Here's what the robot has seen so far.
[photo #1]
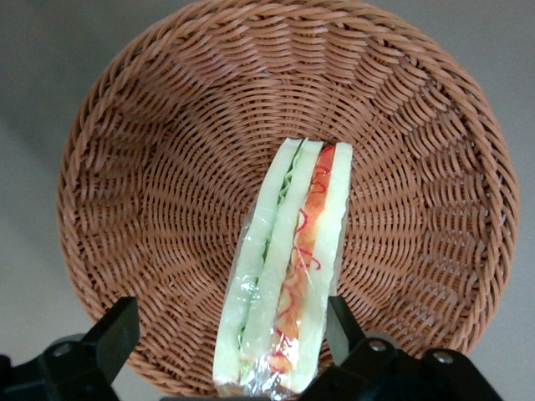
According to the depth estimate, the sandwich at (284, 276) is 16.5cm from the camera.
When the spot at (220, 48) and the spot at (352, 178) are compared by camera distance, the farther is the spot at (352, 178).
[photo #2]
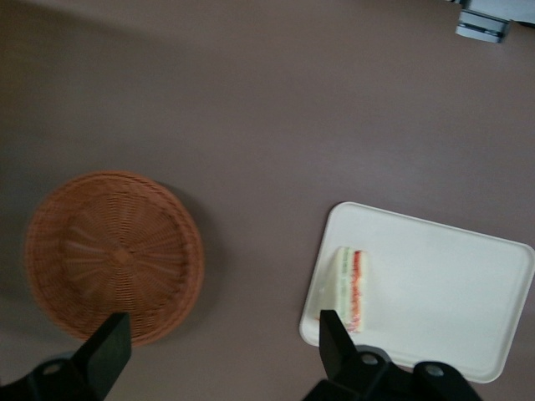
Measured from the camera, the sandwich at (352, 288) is 56.8cm away.
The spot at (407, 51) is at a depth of 54.6cm.
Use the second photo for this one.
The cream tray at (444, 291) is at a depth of 57.3cm.
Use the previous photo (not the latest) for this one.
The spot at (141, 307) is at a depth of 25.2cm.
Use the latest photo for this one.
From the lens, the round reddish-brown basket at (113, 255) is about 56.4cm away.
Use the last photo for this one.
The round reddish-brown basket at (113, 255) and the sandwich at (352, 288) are 42.1cm apart.
